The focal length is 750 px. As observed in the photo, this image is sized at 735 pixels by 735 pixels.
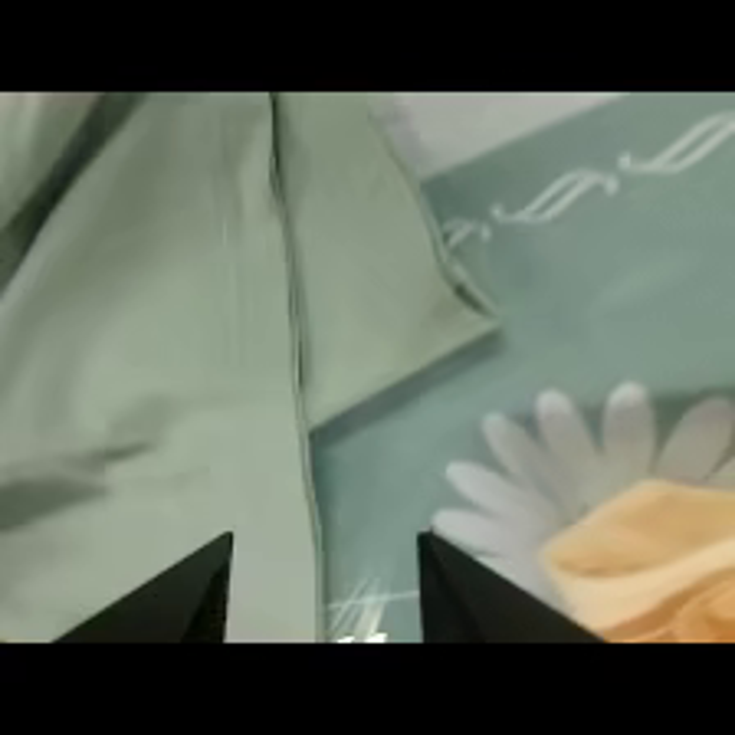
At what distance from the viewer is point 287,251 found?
25.0 centimetres

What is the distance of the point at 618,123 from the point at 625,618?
0.431ft

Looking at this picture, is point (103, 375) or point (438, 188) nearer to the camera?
point (438, 188)

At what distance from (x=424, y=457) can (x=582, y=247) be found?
0.279 feet

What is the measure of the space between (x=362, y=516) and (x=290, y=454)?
0.115 feet

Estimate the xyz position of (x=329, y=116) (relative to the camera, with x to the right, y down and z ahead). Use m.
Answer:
(0.003, -0.089, 0.228)

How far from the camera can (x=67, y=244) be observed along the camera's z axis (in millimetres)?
286

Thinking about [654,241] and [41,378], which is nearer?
[654,241]

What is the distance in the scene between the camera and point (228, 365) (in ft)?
0.908

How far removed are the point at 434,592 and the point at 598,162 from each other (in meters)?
0.123

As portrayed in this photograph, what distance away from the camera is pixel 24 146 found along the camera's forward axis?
0.278 metres

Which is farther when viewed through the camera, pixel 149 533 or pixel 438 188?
pixel 149 533

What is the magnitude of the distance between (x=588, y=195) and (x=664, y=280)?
3.1cm

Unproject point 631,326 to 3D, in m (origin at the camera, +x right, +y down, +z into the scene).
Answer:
(0.089, -0.023, 0.215)

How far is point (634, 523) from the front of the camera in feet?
0.696

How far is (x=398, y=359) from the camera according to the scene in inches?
9.75

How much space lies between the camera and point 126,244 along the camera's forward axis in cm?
27.6

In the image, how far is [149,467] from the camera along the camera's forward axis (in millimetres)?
312

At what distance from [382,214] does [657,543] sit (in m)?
0.124

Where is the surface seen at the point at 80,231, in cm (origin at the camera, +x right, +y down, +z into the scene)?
(-8.9, -6.6, 28.1)

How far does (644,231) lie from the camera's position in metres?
0.204
